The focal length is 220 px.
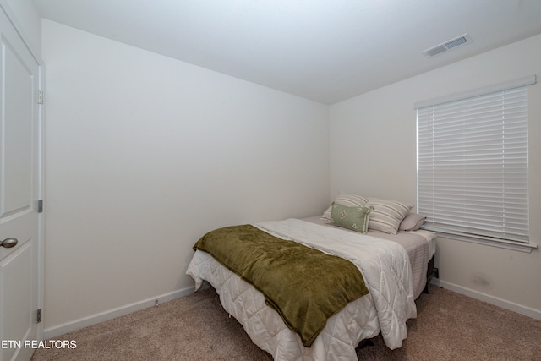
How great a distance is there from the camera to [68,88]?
5.77ft

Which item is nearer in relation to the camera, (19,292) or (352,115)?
(19,292)

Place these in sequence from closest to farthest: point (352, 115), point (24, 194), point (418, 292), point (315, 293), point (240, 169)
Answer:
1. point (315, 293)
2. point (24, 194)
3. point (418, 292)
4. point (240, 169)
5. point (352, 115)

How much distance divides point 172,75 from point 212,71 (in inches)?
18.2

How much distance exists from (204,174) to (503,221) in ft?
10.0

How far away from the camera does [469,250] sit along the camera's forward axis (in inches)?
90.7

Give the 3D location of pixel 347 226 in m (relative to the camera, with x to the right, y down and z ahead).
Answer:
(0.87, 0.52, 2.45)

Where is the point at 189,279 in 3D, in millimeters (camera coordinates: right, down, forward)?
(-877, 1075, 2354)

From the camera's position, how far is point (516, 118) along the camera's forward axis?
6.65ft

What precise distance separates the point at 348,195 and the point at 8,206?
9.93ft

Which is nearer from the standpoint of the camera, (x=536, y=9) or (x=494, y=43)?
(x=536, y=9)

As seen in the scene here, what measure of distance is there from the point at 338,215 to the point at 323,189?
1139mm

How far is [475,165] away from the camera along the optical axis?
225 centimetres

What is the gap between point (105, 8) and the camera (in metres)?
1.59

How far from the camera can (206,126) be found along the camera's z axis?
8.07ft

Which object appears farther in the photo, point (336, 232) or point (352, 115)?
point (352, 115)

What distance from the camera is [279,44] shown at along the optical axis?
2.02 metres

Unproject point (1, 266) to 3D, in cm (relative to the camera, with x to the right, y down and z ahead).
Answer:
(-136, 43, 109)

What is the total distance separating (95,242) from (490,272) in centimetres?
374

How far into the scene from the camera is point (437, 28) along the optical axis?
70.7 inches

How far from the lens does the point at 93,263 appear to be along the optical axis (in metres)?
1.87

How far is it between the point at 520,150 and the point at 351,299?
2.21 metres

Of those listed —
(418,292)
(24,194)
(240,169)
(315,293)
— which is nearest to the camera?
(315,293)
